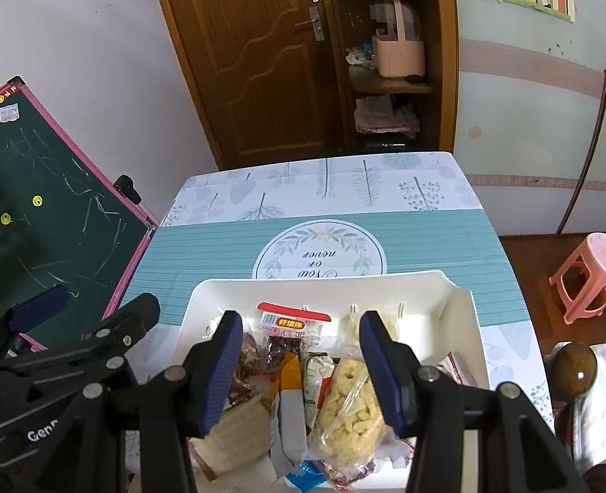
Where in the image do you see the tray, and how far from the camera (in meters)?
(204,289), 0.337 meters

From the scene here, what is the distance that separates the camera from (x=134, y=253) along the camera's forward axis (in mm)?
737

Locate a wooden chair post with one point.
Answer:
(570, 365)

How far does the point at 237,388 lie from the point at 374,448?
0.147m

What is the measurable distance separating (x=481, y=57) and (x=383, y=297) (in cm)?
87.3

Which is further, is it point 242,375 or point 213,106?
point 213,106

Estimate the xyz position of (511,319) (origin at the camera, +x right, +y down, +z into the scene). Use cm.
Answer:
(28.0, 9.9, 30.8)

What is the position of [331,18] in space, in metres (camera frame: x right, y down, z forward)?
(0.142, -1.104, 1.089)

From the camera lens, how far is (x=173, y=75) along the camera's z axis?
1.281 meters

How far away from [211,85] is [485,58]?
1.411 meters

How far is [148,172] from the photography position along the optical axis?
1190 millimetres

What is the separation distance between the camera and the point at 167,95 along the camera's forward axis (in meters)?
1.259

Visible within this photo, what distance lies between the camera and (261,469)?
0.248 metres

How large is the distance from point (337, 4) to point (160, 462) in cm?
156.7

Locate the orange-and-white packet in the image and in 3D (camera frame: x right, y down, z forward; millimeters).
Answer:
[290,394], at (-11, 132, 235)

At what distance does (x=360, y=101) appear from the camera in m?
1.328

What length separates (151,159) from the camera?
120.3cm

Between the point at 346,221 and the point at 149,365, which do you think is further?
the point at 346,221

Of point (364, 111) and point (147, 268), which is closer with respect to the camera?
point (147, 268)

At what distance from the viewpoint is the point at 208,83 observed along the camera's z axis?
4.695ft
